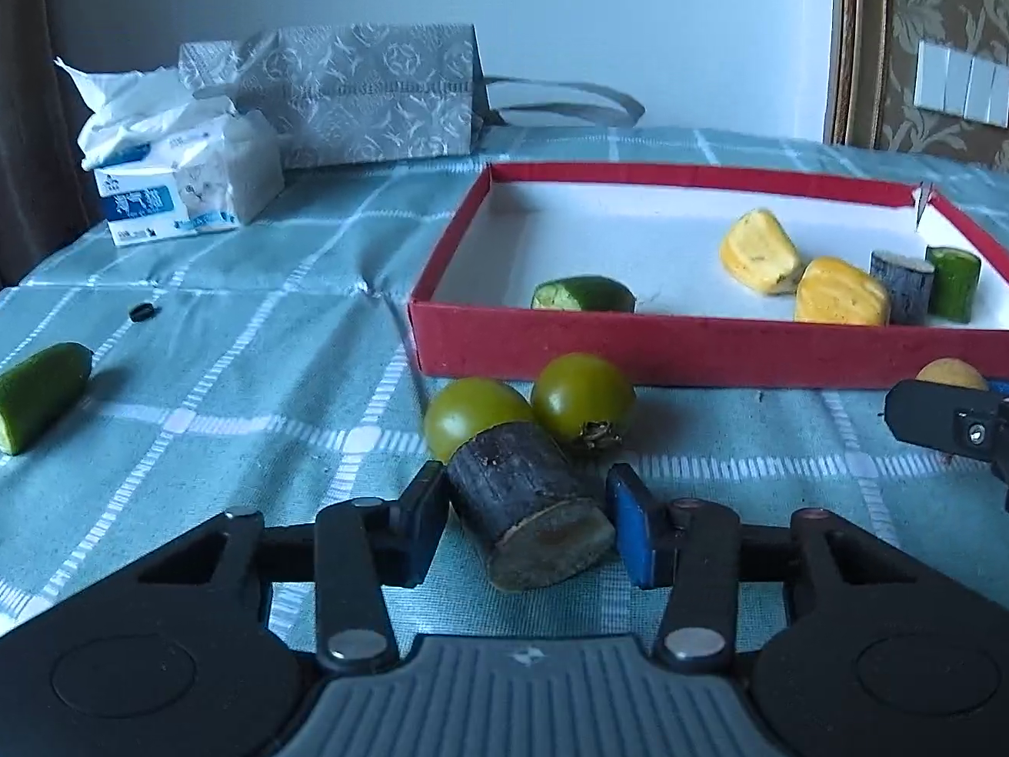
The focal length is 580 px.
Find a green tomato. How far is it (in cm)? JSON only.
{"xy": [471, 406], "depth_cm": 16.7}
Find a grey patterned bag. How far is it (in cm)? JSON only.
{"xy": [343, 93], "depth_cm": 45.0}
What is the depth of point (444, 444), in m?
0.166
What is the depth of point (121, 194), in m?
0.348
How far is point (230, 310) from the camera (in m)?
0.276
